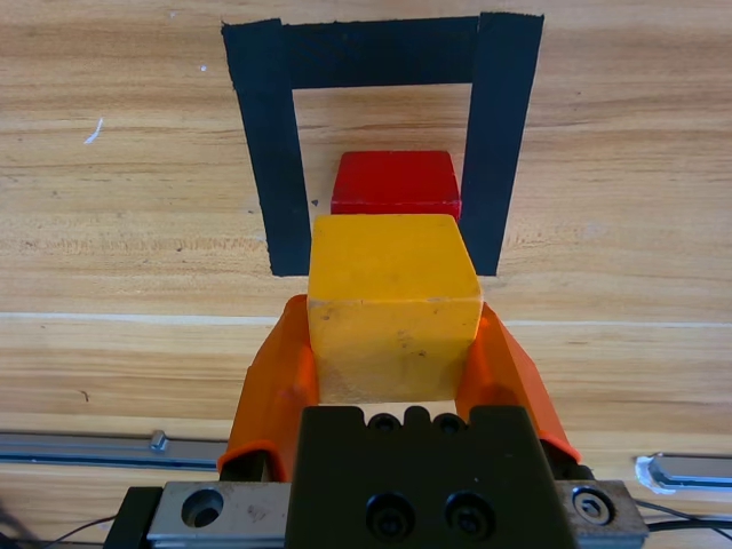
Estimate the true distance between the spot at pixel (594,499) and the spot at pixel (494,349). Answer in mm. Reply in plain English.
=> approx 41 millimeters
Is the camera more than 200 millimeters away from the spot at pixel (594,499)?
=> No
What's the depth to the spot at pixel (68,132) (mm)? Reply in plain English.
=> About 170 millimeters from the camera.
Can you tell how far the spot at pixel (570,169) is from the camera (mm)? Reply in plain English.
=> It's roughly 168 millimeters from the lens.
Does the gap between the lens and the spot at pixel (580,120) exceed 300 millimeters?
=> No
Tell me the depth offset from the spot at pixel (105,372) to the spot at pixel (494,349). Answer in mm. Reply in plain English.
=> Something like -152 millimeters.
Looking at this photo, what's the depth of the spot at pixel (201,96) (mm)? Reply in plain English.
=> It's about 159 millimeters away.
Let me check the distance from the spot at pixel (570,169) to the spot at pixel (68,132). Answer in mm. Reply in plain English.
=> 192 millimeters or so.
